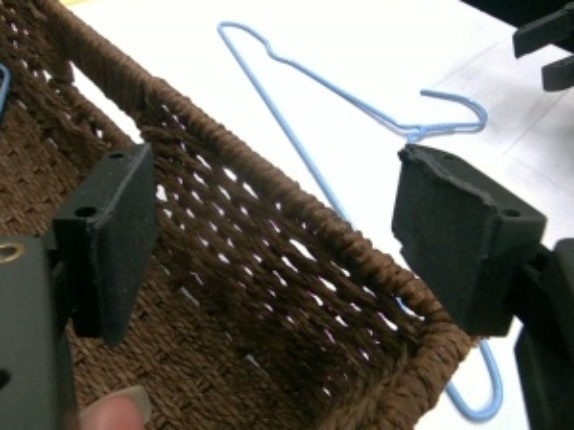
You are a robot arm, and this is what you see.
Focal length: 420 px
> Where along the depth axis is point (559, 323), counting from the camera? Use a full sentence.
Point (559, 323) lies at roughly 7.0 cm from the camera.
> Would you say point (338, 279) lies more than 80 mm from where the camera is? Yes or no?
Yes.
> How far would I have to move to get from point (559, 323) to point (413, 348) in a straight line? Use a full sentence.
A straight line from point (559, 323) to point (413, 348) would be 5.9 cm long.
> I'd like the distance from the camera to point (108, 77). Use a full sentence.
In camera coordinates, point (108, 77) has a depth of 18.6 cm.
